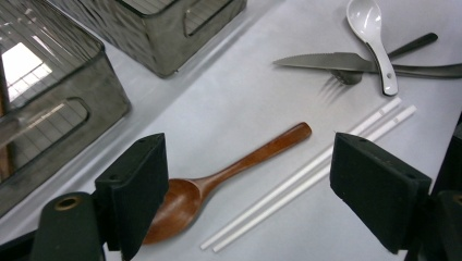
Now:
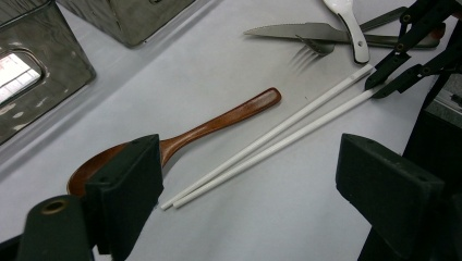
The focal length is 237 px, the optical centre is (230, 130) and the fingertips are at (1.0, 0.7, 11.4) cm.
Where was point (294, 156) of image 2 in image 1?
[324, 192]
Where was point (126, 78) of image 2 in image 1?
[160, 110]
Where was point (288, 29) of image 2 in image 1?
[316, 60]
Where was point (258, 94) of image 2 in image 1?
[289, 128]
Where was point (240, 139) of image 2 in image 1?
[272, 175]
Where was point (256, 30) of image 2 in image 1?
[285, 61]
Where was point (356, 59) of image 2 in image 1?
[385, 91]
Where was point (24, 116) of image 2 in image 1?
[69, 152]
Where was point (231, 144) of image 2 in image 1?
[264, 180]
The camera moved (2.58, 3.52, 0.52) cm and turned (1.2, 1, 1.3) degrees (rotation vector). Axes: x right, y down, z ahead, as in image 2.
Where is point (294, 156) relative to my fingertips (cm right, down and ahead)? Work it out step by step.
Same point in image 1: (324, 192)
Lens distortion: small
Corrected for the turn = (324, 192) rotated by (-1.2, -1, -1.3) degrees = (321, 195)
Disparity in y = 195 - 156 = 39 px
Pixels from centre = 195 - 130 = 65 px
Depth = (focal length · move down - pixels from centre · move ahead) / disparity = (237 · 3.52 - 65 · 0.52) / 39 = (834.24 - 33.8) / 39 = 800.44 / 39 = 20.5 cm
Right of the camera = (x - centre x) · depth / focal length = (294 - 230) · 20.5 / 237 = 5.5 cm
Down from the camera = (y - centre y) · depth / focal length = (156 - 130) · 20.5 / 237 = 2.2 cm
From the fingertips = (right, down, depth) - fingertips = (5.5, 2.2, 20.5) - (1.0, 0.7, 11.4) = (4.5, 1.5, 9.1) cm
If I closed now, would that point be between the fingertips? no
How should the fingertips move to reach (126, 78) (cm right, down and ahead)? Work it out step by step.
Same point in image 1: (160, 110)
Lens distortion: small
Corrected for the turn = (160, 110) rotated by (-1.2, -1, -1.3) degrees = (155, 117)
Disparity in y = 117 - 78 = 39 px
Pixels from centre = 117 - 130 = -13 px
Depth = (focal length · move down - pixels from centre · move ahead) / disparity = (237 · 3.52 - (-13) · 0.52) / 39 = (834.24 - (-6.76)) / 39 = 841 / 39 = 21.6 cm
Right of the camera = (x - centre x) · depth / focal length = (126 - 230) · 21.6 / 237 = -9.5 cm
Down from the camera = (y - centre y) · depth / focal length = (78 - 130) · 21.6 / 237 = -4.7 cm
From the fingertips = (right, down, depth) - fingertips = (-9.5, -4.7, 21.6) - (1.0, 0.7, 11.4) = (-10.5, -5.4, 10.2) cm
If I closed now, would that point be between the fingertips? no
